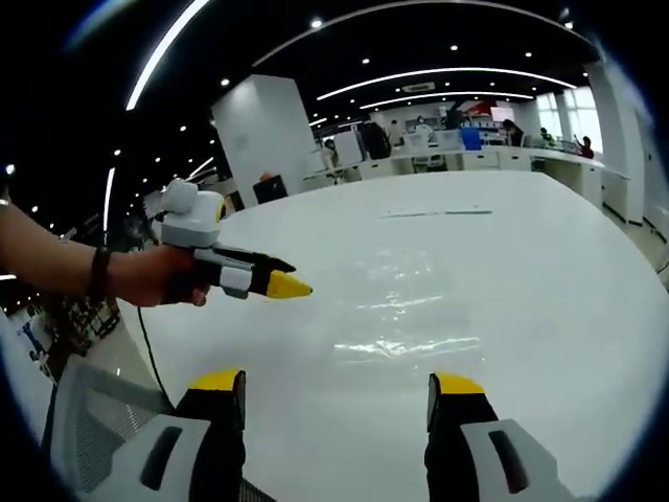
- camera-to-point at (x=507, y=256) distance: 27 cm
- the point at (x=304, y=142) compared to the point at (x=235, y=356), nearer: The point at (x=235, y=356)
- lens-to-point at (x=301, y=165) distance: 258 cm
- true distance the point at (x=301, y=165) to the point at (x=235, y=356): 273 cm
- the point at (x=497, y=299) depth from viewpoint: 22 cm
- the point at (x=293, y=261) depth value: 47 cm
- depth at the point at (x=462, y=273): 28 cm
